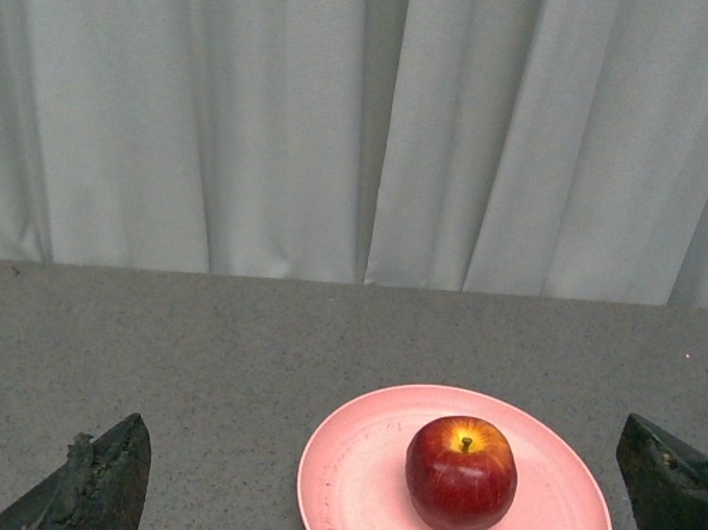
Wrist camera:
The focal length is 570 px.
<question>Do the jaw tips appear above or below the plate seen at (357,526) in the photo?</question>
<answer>above</answer>
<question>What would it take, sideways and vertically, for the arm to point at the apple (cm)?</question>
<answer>right: 7.8 cm and down: 19.9 cm</answer>
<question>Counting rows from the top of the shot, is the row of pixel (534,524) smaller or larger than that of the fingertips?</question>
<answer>larger</answer>
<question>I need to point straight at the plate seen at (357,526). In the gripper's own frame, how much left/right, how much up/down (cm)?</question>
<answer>right: 1.2 cm and down: 25.8 cm</answer>
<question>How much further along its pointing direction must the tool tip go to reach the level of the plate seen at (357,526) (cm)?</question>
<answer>20.1 cm</answer>
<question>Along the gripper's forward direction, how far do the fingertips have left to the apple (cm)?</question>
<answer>19.1 cm</answer>
